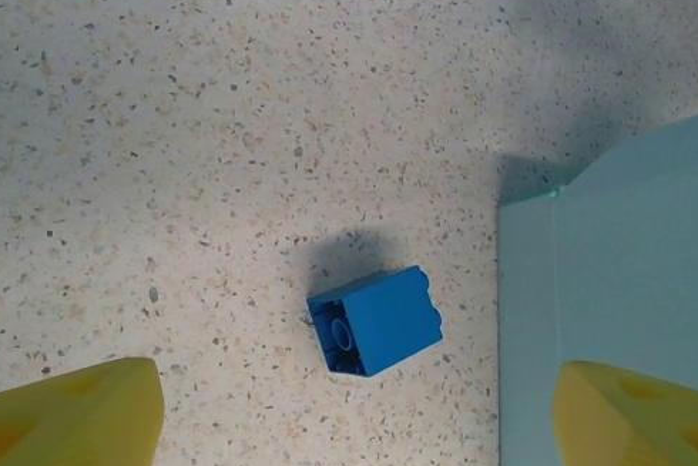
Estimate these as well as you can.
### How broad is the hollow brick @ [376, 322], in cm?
3 cm

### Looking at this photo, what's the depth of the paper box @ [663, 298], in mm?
204 mm

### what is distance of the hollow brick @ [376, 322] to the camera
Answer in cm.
21 cm

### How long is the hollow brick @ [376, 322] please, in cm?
5 cm

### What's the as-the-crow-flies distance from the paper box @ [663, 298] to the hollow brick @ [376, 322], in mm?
107 mm

